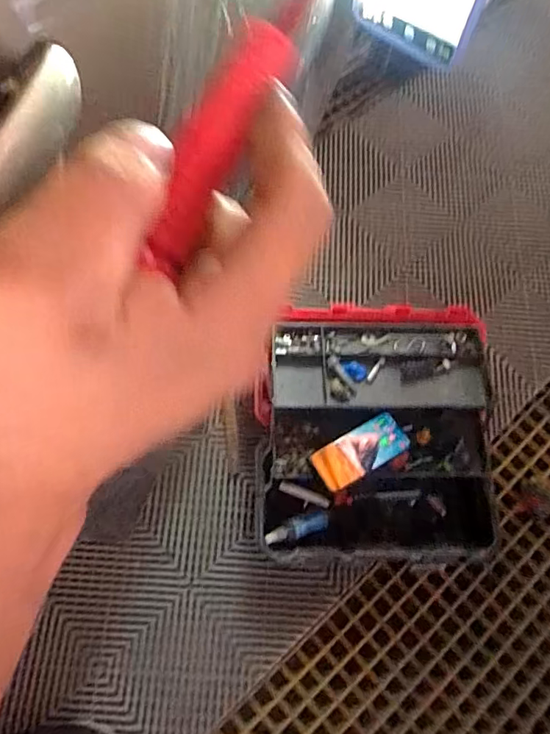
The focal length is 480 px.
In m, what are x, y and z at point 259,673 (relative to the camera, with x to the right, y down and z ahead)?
(-0.026, 0.525, 0.818)

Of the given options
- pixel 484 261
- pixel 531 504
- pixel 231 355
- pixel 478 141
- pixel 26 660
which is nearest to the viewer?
pixel 231 355

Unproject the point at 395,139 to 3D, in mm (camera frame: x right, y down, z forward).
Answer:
(319, -601, 1259)

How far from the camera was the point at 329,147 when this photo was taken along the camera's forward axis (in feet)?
4.096

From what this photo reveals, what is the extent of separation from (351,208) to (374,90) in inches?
16.44

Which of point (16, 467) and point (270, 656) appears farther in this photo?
point (270, 656)

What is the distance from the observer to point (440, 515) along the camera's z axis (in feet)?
3.064

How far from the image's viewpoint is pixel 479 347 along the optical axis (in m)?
0.846

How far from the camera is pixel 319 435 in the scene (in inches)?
32.41

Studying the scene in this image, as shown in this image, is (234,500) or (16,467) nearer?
(16,467)

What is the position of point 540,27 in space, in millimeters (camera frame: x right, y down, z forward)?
(814, -1042, 1464)

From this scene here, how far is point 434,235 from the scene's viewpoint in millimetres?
1164

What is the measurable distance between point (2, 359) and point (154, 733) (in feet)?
2.948

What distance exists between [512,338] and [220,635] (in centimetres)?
86.2

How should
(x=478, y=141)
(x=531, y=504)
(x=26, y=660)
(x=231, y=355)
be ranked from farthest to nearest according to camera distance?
(x=478, y=141)
(x=531, y=504)
(x=26, y=660)
(x=231, y=355)

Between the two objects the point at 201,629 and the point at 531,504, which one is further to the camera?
the point at 531,504

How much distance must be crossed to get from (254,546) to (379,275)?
0.660m

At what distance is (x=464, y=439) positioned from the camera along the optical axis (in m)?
0.833

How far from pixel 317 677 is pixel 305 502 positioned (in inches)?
11.94

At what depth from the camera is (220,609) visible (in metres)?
0.858

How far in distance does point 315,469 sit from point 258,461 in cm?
11.1

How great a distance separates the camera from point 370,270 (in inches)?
44.27

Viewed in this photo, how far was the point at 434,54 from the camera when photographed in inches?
25.52
